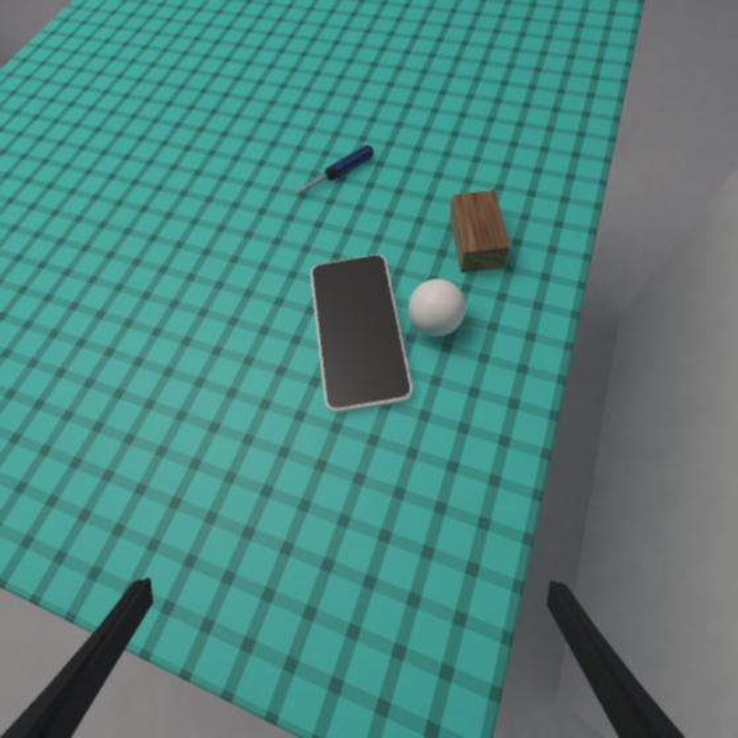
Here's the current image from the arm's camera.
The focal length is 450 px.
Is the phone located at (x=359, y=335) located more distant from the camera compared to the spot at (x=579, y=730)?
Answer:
no
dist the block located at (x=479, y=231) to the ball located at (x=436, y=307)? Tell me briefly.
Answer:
Estimated: 102 millimetres.
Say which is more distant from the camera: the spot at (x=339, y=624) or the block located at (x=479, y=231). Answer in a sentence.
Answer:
The block located at (x=479, y=231) is further away.
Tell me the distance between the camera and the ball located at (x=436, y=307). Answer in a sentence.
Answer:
That's 368 millimetres.
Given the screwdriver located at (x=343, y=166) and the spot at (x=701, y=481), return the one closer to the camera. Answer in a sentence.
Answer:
The screwdriver located at (x=343, y=166) is closer.
